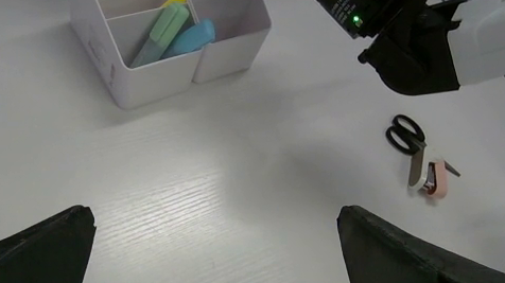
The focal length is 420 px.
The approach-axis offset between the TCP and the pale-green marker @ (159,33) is 28.7 centimetres.
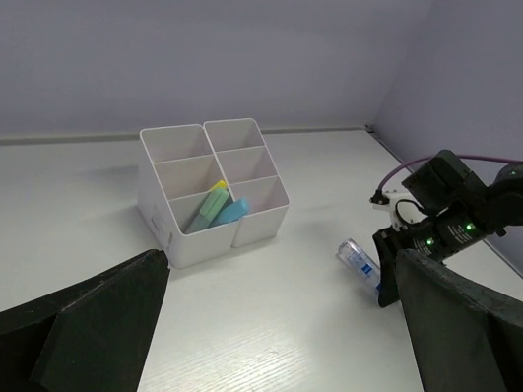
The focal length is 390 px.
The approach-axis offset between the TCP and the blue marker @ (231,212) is 25.5 centimetres.
